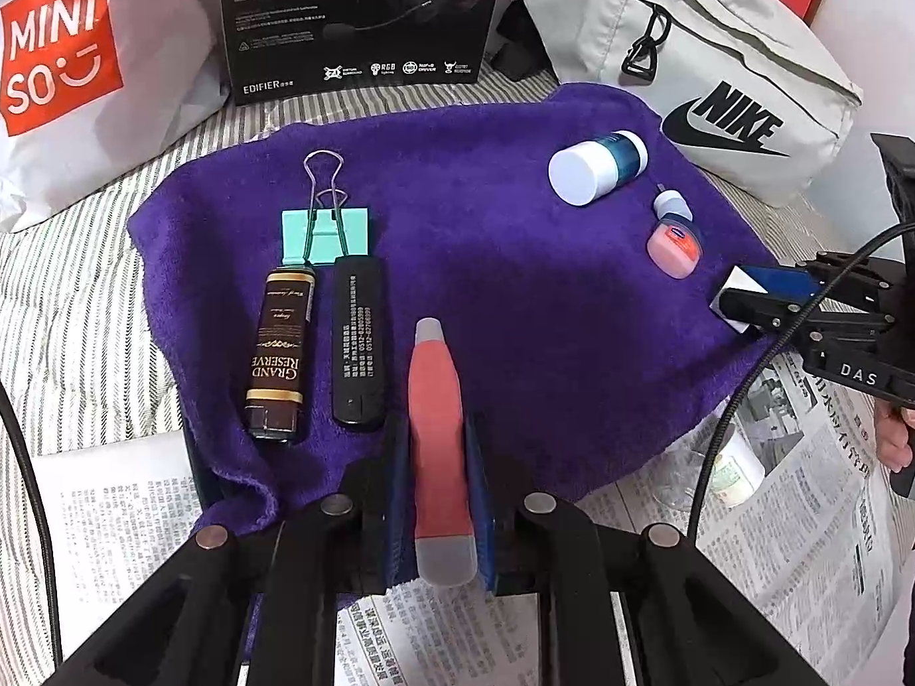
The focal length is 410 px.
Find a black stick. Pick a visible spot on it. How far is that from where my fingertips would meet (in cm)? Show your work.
Where the fingertips would meet: pixel (434, 428), depth ≈ 13.1 cm
Black stick: pixel (359, 345), depth ≈ 16.0 cm
Forward = object depth − fingertip depth = 16.0 − 13.1 = 2.9 cm
Right of the fingertips ≈ -3.0 cm
Down from the fingertips ≈ -2.5 cm
Total distance = √(forward² + right² + down²) = √(2.9² + (-3.0)² + (-2.5)²) = 4.9 cm
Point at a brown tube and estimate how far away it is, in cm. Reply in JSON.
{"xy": [279, 352], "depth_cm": 15.5}
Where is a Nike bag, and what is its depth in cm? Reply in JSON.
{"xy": [693, 80], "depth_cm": 23.7}
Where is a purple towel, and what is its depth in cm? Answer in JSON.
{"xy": [507, 273], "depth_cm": 20.2}
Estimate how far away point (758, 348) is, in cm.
18.3
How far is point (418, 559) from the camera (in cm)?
10.0
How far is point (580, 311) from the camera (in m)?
0.196
